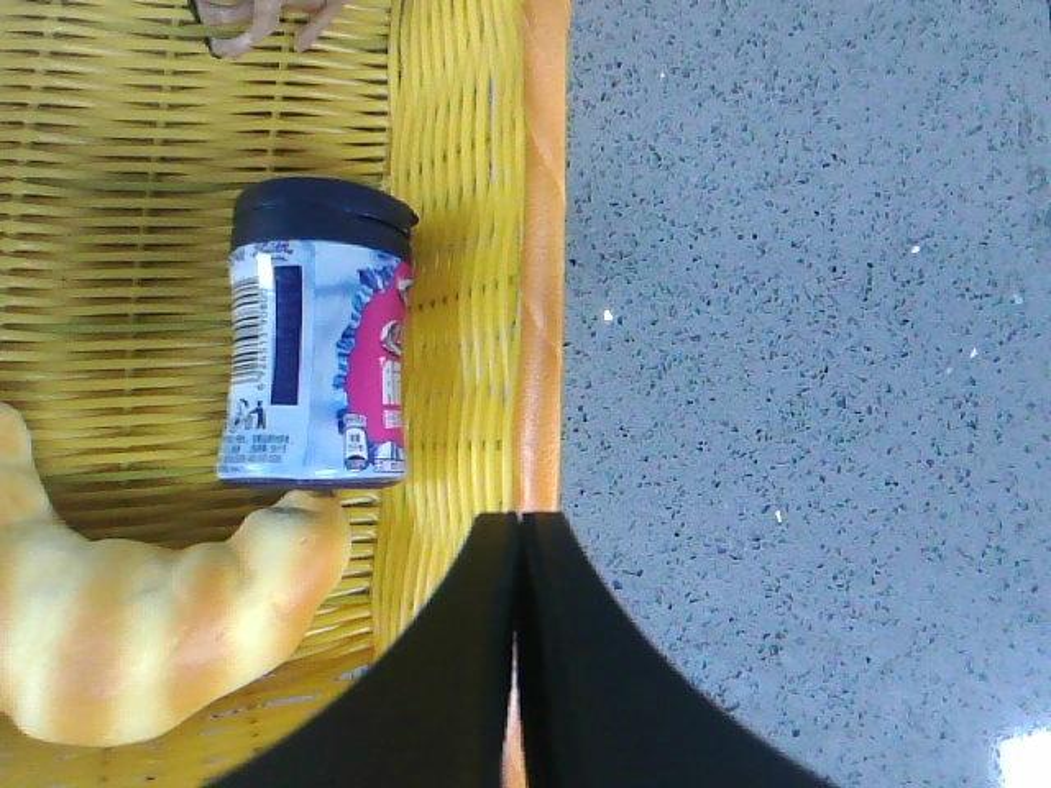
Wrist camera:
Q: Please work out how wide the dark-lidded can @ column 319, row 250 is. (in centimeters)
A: I'd put it at 4.3 centimeters.
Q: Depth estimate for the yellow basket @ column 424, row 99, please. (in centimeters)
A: Around 24.8 centimeters.
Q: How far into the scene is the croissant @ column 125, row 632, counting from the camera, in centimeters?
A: Somewhere near 19.3 centimeters.
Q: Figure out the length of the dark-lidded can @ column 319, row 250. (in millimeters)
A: About 79 millimeters.
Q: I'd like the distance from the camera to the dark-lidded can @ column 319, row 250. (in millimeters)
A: That's 206 millimeters.
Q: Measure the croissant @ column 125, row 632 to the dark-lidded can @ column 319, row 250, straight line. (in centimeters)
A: I'd say 10.3 centimeters.
